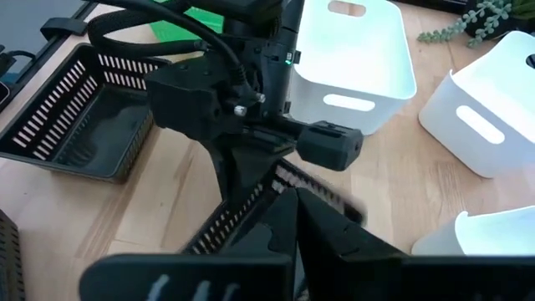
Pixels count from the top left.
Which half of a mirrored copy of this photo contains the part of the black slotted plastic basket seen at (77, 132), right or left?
right

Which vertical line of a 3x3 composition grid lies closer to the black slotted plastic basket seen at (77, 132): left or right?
left

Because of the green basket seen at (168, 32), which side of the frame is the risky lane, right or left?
left

